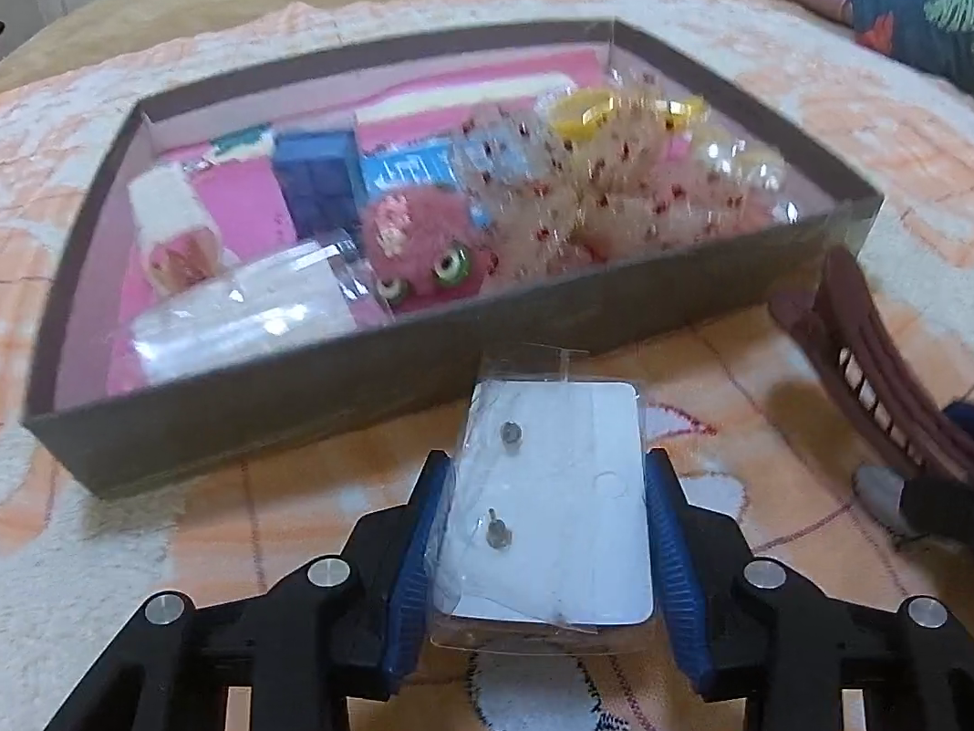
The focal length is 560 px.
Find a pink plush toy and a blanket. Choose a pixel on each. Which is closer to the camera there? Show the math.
Pink plush toy: at (419, 238), depth ~ 16.8 cm
Blanket: at (972, 4), depth ~ 41.6 cm
Comparison: 16.8 < 41.6
Closer: pink plush toy
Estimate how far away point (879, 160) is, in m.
0.29
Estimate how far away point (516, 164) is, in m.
0.19
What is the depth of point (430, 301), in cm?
18.1
